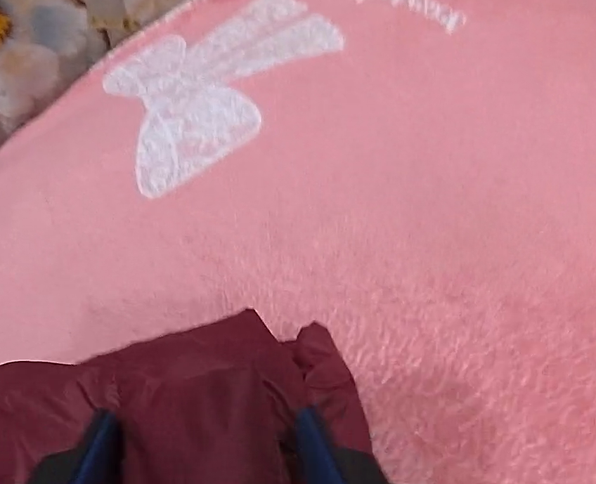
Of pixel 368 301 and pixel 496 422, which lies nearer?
pixel 496 422

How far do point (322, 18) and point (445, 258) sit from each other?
0.283 m

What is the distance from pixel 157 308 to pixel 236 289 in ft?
0.165

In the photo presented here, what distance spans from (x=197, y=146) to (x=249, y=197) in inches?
3.02

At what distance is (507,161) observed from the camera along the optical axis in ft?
0.723

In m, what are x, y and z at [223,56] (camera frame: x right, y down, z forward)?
(-0.063, -0.179, 0.384)

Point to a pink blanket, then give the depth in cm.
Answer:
(488, 197), 21.1 cm

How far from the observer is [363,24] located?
347 mm

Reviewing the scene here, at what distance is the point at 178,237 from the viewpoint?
26.3 centimetres

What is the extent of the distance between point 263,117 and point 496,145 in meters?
0.161

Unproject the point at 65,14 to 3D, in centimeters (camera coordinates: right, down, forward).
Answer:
(-25.1, -28.1, 40.4)

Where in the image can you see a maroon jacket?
[199,478]

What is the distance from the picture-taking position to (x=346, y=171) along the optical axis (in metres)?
0.250

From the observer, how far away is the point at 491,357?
0.535 feet

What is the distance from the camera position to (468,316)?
177 mm

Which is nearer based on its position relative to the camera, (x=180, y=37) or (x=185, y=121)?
(x=185, y=121)

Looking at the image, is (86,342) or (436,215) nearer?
(436,215)

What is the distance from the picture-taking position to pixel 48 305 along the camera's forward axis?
269 mm

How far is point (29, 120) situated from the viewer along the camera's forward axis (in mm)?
464
